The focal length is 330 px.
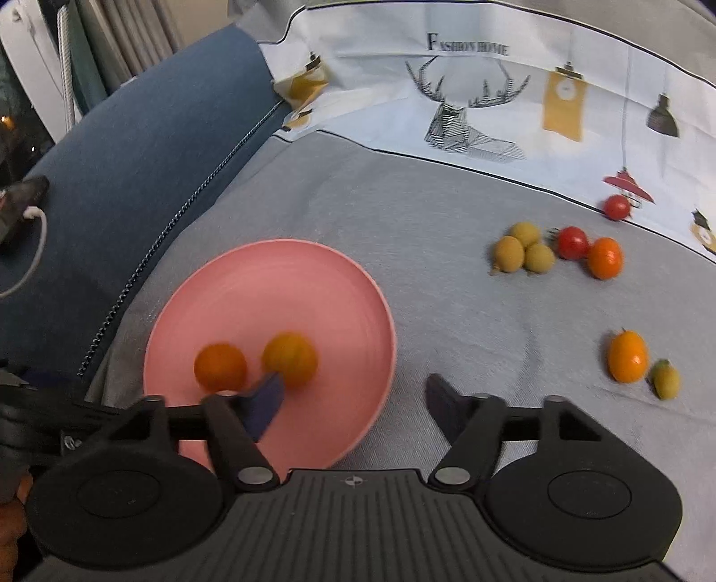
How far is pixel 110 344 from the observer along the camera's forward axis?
247mm

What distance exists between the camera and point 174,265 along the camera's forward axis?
28.2 centimetres

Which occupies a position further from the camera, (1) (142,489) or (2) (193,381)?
(2) (193,381)

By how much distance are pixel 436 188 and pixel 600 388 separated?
248 mm

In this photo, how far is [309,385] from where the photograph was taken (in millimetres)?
227

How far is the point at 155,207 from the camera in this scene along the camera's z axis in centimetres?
27.8

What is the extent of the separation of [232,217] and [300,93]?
0.854 ft

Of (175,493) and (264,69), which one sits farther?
(264,69)

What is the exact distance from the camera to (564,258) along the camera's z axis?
0.267 metres

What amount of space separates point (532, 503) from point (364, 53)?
1.782 ft

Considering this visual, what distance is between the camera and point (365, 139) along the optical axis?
0.384 metres

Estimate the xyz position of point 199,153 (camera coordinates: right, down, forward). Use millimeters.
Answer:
(-172, -162, 316)

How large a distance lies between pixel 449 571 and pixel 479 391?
0.201m

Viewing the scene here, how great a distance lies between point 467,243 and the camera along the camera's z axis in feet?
0.949

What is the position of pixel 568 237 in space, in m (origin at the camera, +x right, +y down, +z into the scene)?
(0.193, -0.057, 0.255)

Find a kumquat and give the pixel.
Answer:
[628,356]

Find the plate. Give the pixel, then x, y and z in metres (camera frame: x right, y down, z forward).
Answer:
[278,287], at (-0.064, -0.011, 0.272)

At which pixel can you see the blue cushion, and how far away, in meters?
(134, 170), 0.246 meters

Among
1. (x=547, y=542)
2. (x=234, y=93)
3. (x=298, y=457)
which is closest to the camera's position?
(x=547, y=542)

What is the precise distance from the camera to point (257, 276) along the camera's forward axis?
27.8cm
